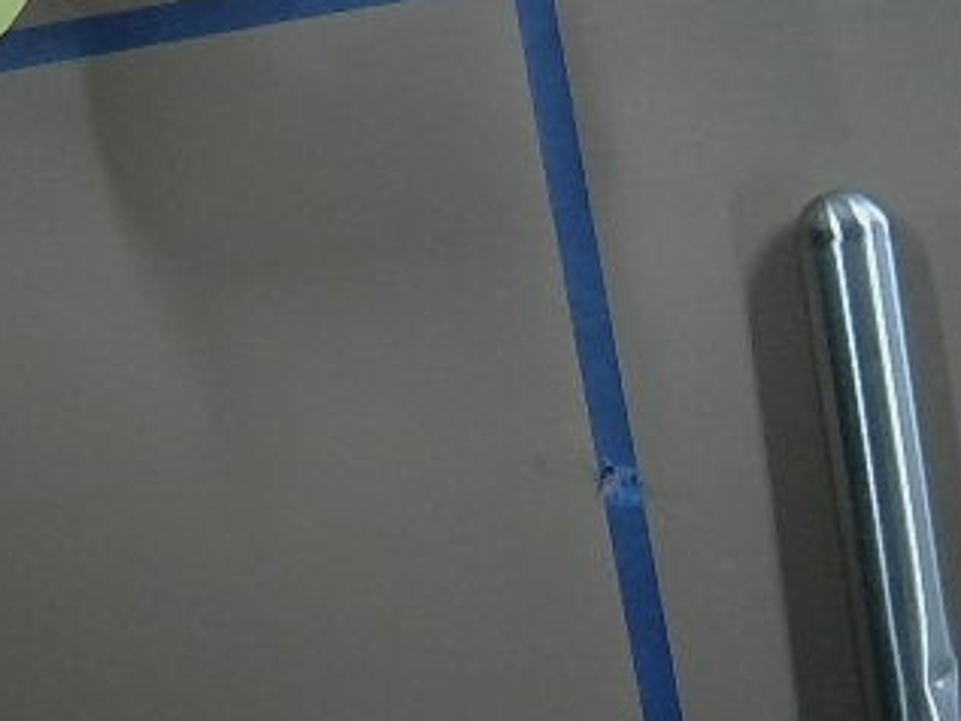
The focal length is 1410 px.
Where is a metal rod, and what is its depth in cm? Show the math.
Location: (847, 228)
Endpoints: (859, 552), (934, 540)
Size in the image = sqrt((934 - 859)^2 + (552 - 540)^2) = 76 px
Real size ≈ 1.8 cm
Distance = focal length * real size / size in the image = 1410 * 1.8 / 76 = 33.4 cm
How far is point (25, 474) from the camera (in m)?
0.35
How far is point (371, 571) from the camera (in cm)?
35.2
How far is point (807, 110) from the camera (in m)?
0.36
